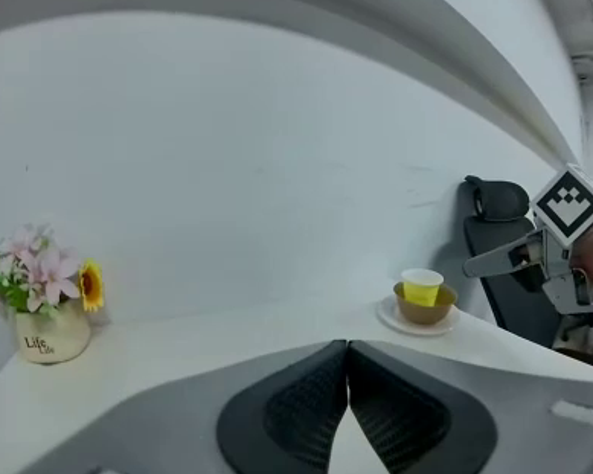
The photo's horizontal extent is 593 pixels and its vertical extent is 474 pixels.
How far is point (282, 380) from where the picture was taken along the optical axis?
73 millimetres

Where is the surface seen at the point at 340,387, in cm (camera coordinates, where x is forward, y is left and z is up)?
(9.6, -1.8, -7.2)

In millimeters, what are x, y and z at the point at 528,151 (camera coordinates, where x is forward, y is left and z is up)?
(849, -1292, 497)

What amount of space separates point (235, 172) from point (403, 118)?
0.44 metres

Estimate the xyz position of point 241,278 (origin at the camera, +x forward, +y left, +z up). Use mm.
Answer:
(452, 108, -80)

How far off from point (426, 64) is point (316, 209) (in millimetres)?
566

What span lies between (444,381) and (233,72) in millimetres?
501

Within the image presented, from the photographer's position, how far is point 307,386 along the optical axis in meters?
0.08

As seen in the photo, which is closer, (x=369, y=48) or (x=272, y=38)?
(x=272, y=38)

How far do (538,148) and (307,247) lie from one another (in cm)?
170.0

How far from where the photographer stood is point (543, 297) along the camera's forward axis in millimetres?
522

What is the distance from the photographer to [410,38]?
1.577 ft

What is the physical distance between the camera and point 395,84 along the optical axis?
1.606 feet

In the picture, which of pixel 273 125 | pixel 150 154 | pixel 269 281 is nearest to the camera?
pixel 150 154

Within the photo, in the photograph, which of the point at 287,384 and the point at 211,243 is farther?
the point at 211,243

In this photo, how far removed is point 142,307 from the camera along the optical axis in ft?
1.30

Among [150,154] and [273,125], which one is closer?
[150,154]

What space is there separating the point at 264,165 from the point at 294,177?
0.06 metres

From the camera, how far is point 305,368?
81 mm

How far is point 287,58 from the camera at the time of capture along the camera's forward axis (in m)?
0.40

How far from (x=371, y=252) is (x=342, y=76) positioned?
1.387ft

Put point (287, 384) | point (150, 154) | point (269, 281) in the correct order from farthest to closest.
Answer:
point (269, 281) → point (150, 154) → point (287, 384)

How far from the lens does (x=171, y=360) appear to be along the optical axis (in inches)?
12.09
